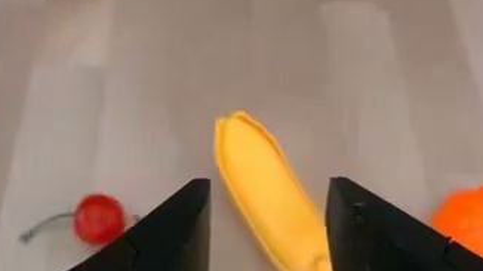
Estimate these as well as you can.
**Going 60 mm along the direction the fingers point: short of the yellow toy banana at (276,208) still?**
yes

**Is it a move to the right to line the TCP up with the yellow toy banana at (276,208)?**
yes

